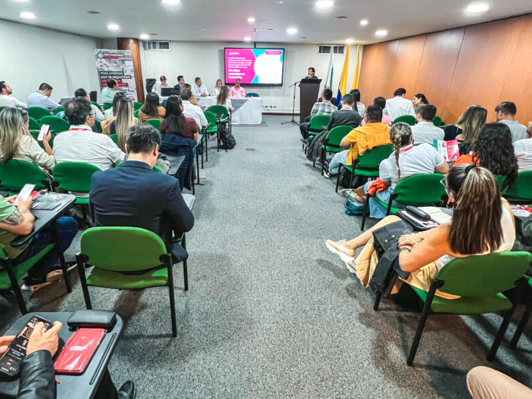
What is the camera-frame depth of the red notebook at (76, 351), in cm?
89.3
